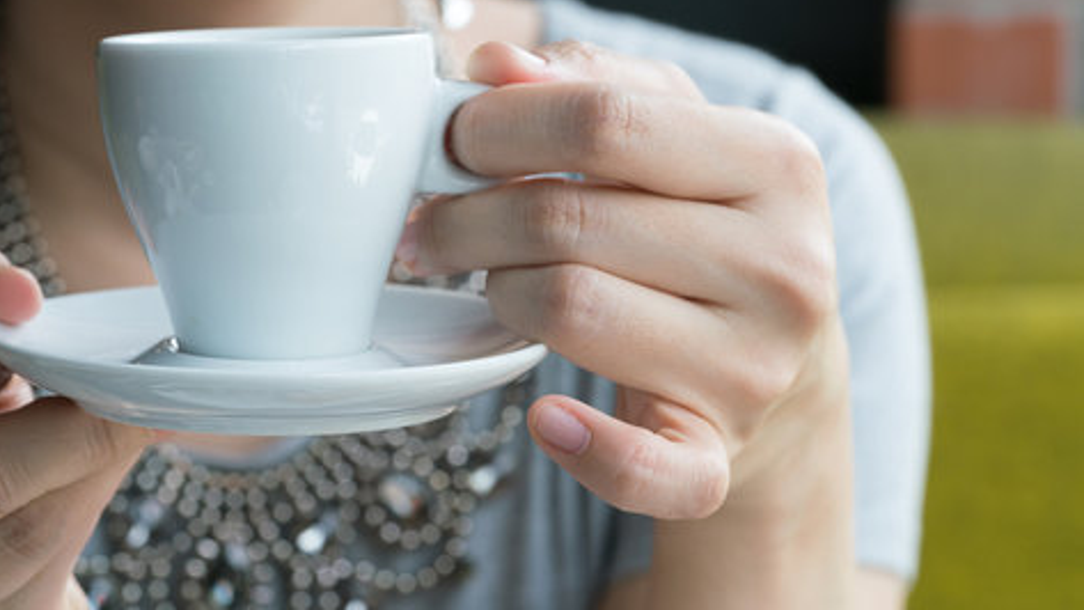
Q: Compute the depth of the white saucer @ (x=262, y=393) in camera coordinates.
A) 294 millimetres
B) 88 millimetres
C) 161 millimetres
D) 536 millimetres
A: D
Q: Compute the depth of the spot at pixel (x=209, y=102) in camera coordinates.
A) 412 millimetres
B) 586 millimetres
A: B
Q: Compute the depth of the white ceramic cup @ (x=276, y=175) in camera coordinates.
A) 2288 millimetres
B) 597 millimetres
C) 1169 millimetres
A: B
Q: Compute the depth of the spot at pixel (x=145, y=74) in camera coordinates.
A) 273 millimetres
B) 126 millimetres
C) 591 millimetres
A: C
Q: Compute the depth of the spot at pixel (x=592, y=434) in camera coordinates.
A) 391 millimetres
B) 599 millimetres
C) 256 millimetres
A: B
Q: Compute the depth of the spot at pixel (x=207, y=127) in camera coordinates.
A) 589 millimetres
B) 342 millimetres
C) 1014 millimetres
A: A
